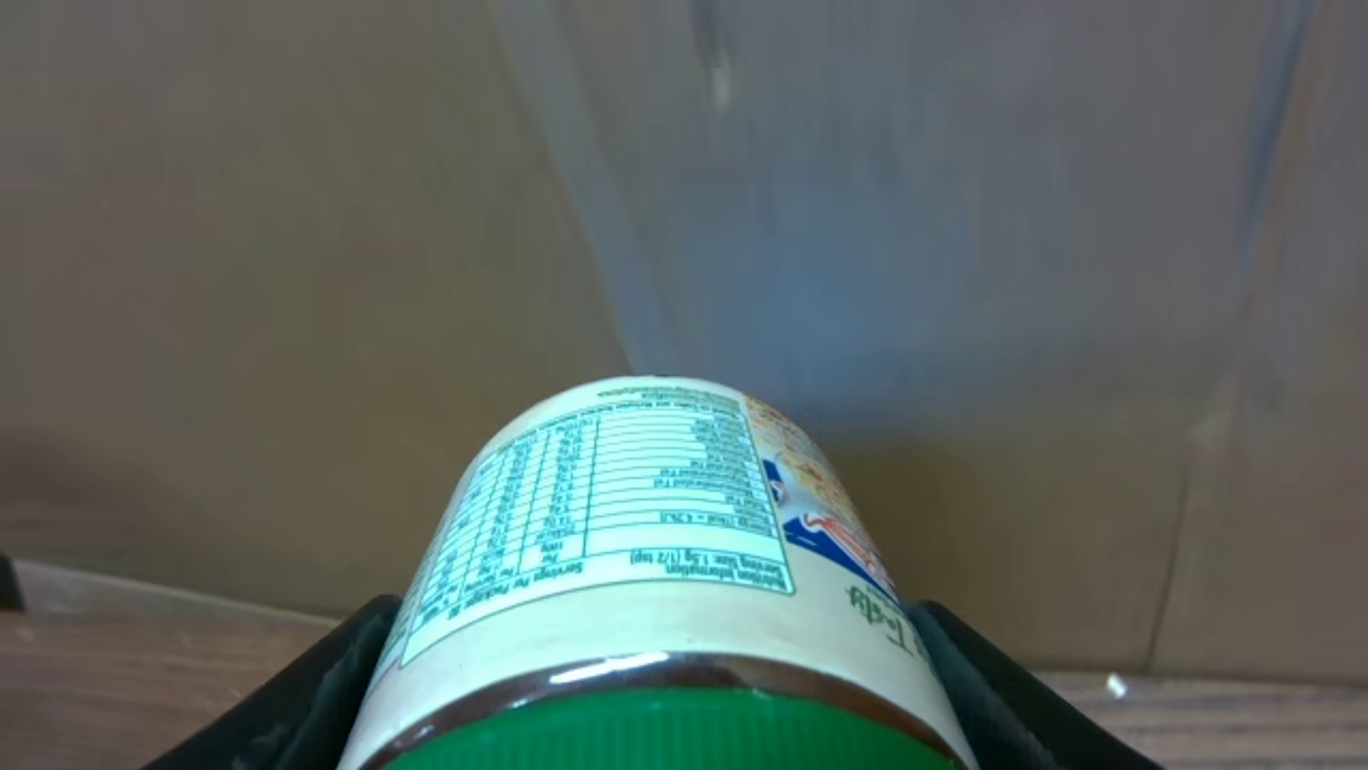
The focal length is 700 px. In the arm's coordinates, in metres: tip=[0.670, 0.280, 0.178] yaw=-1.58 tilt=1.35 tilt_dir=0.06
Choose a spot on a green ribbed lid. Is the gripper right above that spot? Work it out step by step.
Green ribbed lid: pixel (680, 728)
Going straight down, the gripper lands at: (676, 636)
Error right in the image ≈ 0.008 m
Error up in the image ≈ -0.026 m
Image right, in the arm's axes = (cos(yaw), sin(yaw)) = (cos(-1.58), sin(-1.58)) = (-0.009, -1.000)
Image up, in the arm's axes = (-sin(yaw), cos(yaw)) = (1.000, -0.009)
Move = error right * image right + error up * image up = 0.008 * (-0.009, -1.000) + (-0.026) * (1.000, -0.009) = (-0.026, -0.008) m
New position = tip + move = (0.670, 0.280) + (-0.026, -0.008) = (0.644, 0.272) m
Distance to move = sqrt((-0.026)^2 + (-0.008)^2) = 0.027 m
Lined up (within 0.02 m)? 0.027 >= 0.02, so no
